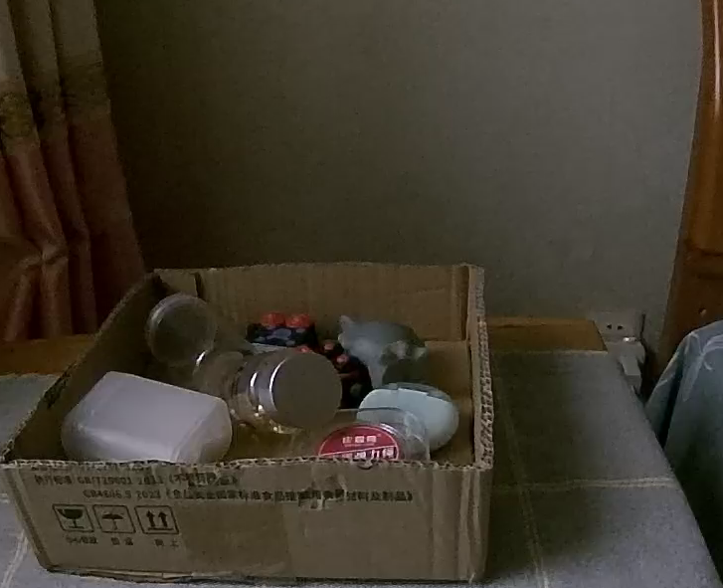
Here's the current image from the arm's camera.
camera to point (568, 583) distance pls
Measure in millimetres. 347 mm
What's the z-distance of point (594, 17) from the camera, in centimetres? 87.5 cm
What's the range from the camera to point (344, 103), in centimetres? 95.9 cm
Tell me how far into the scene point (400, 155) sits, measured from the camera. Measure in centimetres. 98.1 cm
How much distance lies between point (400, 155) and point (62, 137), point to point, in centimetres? 43.6 cm
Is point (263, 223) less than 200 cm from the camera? Yes
